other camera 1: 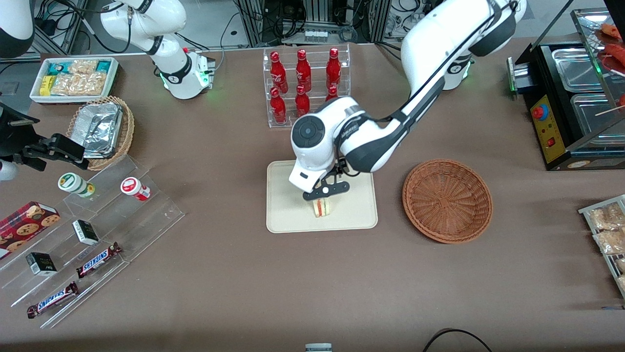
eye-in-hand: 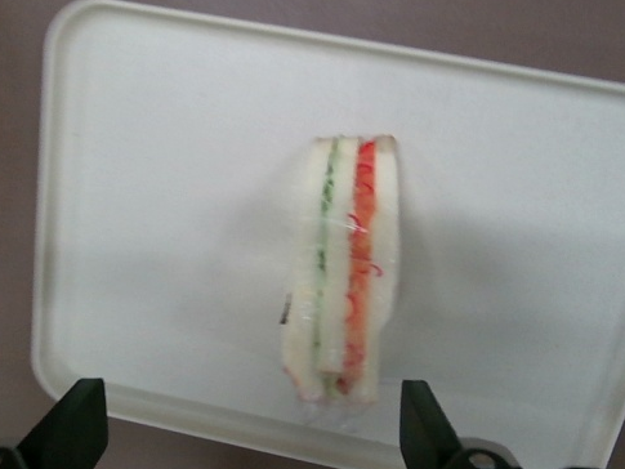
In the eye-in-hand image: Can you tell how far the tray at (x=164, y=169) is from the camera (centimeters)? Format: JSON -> {"answer_cm": 30.6}
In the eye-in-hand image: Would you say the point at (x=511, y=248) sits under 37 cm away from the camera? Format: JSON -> {"answer": true}
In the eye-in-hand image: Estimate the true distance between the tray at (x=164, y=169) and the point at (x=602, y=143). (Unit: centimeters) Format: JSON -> {"answer_cm": 25.4}
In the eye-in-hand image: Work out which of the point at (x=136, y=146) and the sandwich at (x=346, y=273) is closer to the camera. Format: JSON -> {"answer": "sandwich at (x=346, y=273)"}
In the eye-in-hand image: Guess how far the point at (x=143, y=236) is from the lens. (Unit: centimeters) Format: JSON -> {"answer_cm": 31.8}
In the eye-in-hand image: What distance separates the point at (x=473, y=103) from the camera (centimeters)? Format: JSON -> {"answer_cm": 28.1}
